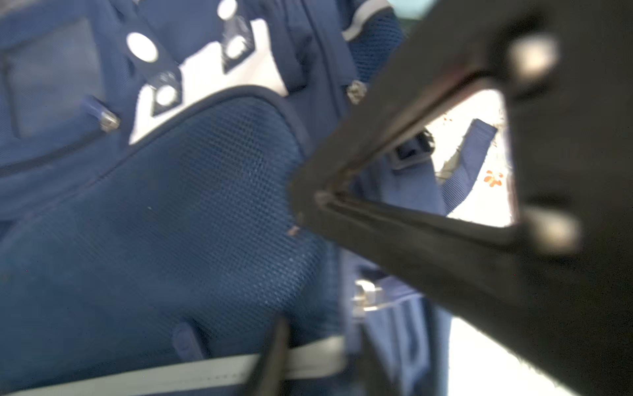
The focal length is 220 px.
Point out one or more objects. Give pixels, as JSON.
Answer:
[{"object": "mesh pocket", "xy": [171, 223]}]

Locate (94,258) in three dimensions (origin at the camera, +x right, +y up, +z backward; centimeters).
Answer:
(-11.7, -3.0, -11.7)

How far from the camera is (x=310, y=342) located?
0.300ft

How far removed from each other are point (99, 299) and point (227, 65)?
5.43 inches

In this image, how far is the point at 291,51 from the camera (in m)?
0.117

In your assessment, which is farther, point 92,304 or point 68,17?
point 68,17

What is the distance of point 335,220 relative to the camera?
0.068 meters

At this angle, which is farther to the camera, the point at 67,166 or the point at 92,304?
the point at 67,166

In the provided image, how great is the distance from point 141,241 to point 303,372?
0.318ft

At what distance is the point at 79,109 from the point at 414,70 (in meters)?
0.216

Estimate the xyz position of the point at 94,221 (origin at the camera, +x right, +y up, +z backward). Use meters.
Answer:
(-0.115, -0.012, -0.115)

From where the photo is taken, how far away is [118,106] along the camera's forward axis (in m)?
0.149

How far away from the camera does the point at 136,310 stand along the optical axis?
115 millimetres

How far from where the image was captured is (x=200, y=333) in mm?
109

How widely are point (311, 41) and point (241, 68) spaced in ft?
0.136

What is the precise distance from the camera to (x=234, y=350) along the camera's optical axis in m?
0.104

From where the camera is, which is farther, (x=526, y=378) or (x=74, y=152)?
(x=526, y=378)

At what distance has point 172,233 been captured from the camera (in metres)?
0.109
